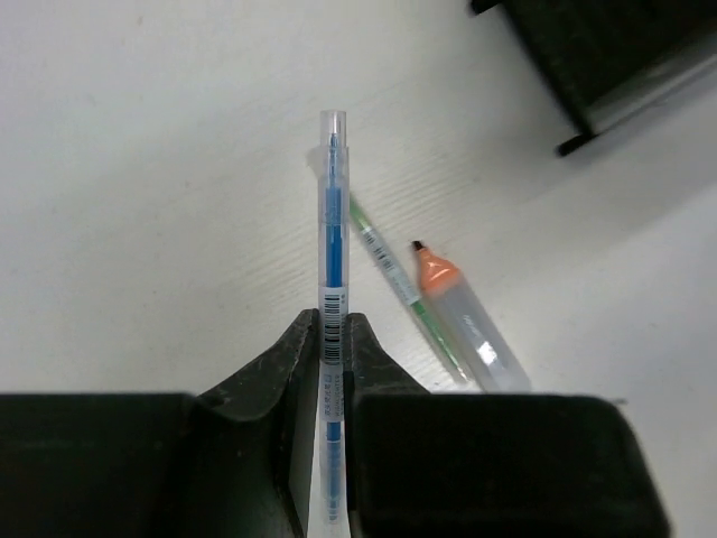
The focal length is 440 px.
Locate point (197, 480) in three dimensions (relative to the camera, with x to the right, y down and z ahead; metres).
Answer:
(-0.016, 0.021, 0.045)

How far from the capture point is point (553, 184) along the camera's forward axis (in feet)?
0.851

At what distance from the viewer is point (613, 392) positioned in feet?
0.831

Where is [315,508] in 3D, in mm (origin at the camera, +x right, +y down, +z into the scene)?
(-19, 127, 237)

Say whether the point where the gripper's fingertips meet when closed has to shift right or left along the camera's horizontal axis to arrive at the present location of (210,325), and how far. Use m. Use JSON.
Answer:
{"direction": "left", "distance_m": 0.071}

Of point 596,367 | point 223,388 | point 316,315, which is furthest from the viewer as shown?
point 596,367

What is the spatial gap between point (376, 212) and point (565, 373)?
0.469 feet

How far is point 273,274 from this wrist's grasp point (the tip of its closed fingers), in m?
0.103

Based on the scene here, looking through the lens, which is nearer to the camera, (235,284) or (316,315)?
(316,315)

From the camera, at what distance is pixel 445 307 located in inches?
9.47

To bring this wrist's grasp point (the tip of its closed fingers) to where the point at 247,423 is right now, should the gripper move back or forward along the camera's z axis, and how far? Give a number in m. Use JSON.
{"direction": "back", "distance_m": 0.098}

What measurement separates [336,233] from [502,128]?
0.550 feet

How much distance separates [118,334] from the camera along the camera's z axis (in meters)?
0.237

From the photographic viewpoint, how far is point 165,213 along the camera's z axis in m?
0.243

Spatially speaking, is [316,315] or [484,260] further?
[484,260]

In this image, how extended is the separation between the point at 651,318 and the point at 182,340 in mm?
271

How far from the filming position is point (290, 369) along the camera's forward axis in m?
0.094

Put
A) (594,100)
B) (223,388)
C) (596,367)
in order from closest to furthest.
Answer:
(223,388)
(594,100)
(596,367)

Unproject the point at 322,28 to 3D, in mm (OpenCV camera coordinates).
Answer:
(-16, -143, 256)

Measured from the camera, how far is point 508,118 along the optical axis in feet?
0.853

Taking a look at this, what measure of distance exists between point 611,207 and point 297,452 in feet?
0.814

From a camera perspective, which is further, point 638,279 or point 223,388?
point 638,279

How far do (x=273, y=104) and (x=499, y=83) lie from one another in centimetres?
13.4

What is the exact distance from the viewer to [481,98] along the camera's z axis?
260 millimetres

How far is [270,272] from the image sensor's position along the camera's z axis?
245 mm

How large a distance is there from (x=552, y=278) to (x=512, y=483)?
0.250m

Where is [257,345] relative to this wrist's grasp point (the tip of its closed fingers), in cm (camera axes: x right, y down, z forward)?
(-4.6, 2.3, 9.2)
